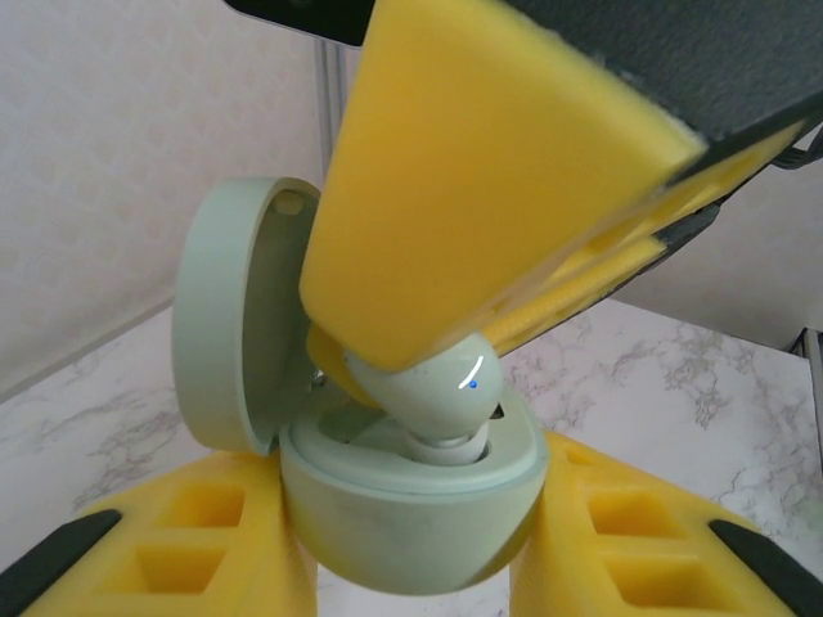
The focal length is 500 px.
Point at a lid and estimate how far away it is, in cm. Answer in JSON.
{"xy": [229, 360], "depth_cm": 5.4}
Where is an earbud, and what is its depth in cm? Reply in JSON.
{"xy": [444, 399], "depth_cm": 5.6}
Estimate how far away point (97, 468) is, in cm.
43.1
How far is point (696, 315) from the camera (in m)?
0.694
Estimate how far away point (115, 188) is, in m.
0.555
